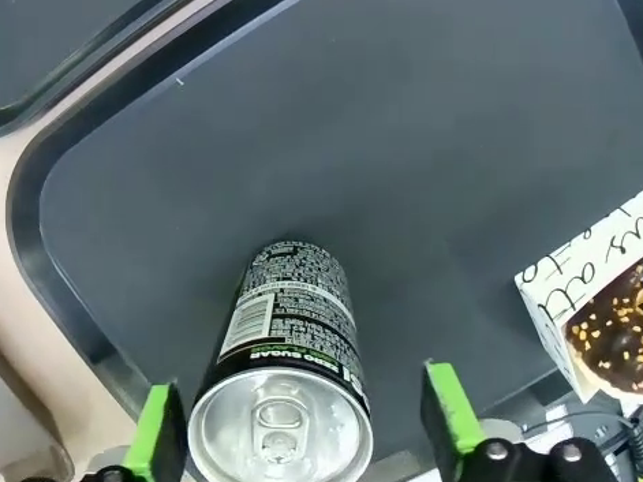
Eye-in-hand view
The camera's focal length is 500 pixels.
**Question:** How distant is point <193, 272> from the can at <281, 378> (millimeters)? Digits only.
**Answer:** 124

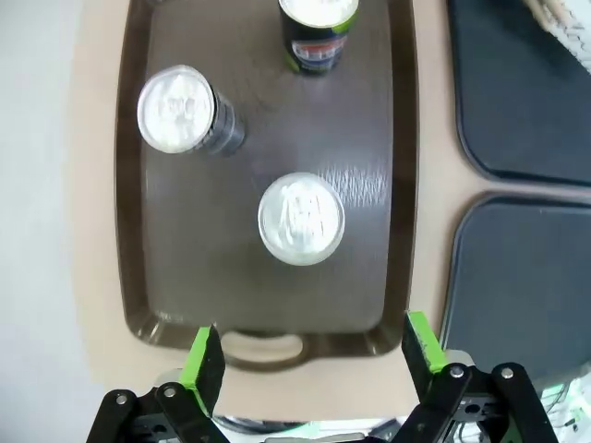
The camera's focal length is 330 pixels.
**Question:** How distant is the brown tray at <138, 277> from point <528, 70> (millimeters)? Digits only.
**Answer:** 491

